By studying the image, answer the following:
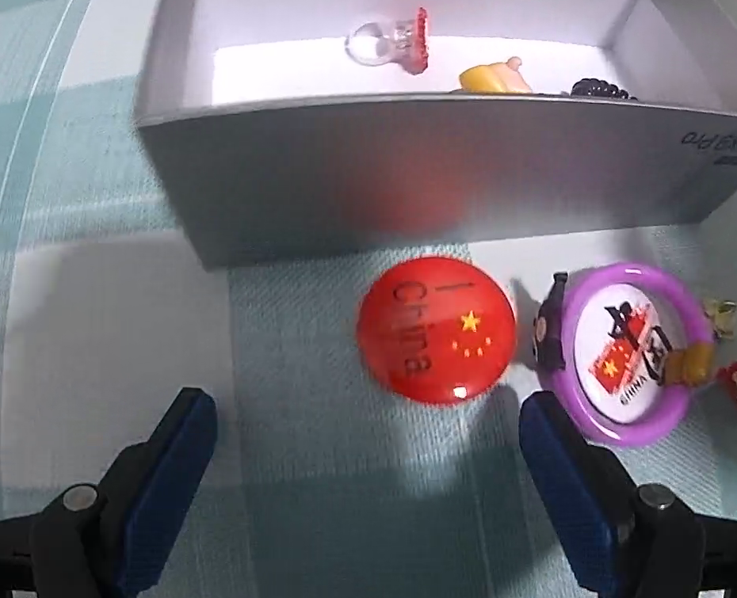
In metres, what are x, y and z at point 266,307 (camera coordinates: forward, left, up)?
(0.131, 0.028, -0.002)

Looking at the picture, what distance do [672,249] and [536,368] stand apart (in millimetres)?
74

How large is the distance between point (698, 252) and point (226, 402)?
0.168 meters

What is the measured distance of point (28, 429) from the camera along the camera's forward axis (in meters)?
0.110

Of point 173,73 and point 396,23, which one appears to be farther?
point 396,23

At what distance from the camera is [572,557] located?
0.251 feet

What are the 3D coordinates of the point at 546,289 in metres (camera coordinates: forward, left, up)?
(0.141, -0.054, 0.003)

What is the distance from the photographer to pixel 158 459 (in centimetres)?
8.3

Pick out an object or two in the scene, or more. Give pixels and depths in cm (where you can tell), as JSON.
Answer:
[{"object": "red China badge", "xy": [436, 331], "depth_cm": 12.6}, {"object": "purple ring", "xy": [684, 307]}, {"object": "red flower", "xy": [391, 42], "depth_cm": 16.0}, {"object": "black coil tie", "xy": [601, 89]}, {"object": "box", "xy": [446, 180], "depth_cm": 10.9}]

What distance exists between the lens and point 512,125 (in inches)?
3.62

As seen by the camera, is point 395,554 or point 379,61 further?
point 379,61

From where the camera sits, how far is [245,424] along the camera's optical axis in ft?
0.392

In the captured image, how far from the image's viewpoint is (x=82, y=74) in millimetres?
156

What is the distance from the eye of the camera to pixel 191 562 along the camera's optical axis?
10.5cm

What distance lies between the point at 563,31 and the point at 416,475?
18.5 cm

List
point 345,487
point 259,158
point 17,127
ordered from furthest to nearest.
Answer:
1. point 17,127
2. point 345,487
3. point 259,158

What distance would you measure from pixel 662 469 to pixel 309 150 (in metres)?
0.132

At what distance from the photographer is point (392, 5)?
15.7 cm
